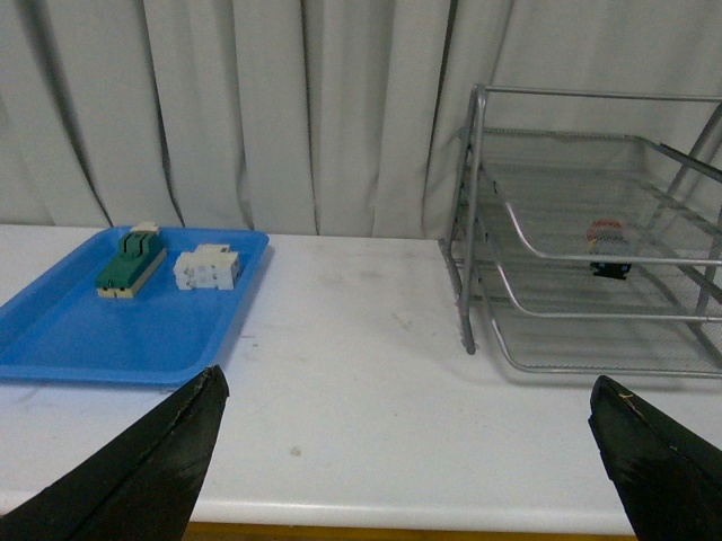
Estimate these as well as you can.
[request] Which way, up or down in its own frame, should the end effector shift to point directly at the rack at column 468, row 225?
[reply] Down.
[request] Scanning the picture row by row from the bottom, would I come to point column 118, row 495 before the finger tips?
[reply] Yes.
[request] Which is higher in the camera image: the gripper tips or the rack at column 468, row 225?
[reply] The rack at column 468, row 225.
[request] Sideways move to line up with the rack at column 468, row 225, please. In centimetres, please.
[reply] Right by 11.6 cm.
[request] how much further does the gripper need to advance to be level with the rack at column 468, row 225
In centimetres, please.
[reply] 40.0 cm.
